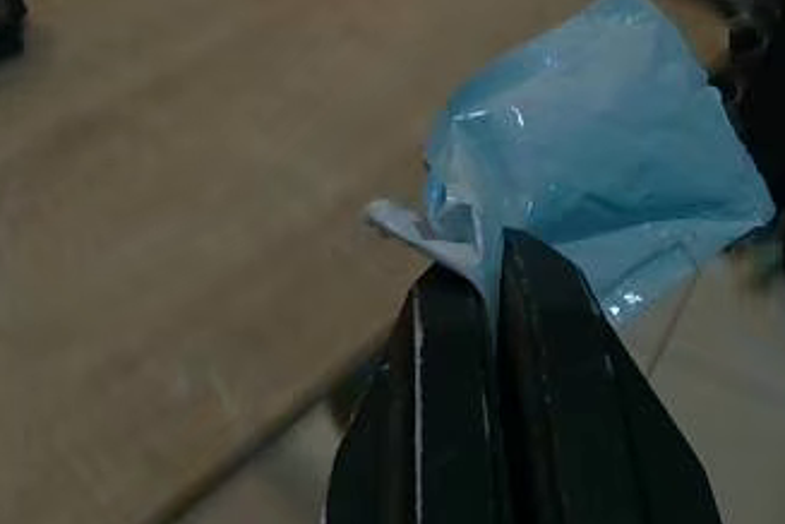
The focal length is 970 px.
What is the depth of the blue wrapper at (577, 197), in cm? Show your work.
True size ≈ 3.8 cm
Endpoints: (484, 68), (654, 304)
Size in the image = √((654 − 484)² + (304 − 68)²) = 291 px
Depth = focal length × true size / size in the image = 970 × 3.8 / 291 = 12.7 cm
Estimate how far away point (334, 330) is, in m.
0.249
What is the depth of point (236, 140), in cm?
30.9
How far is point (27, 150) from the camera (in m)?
0.310
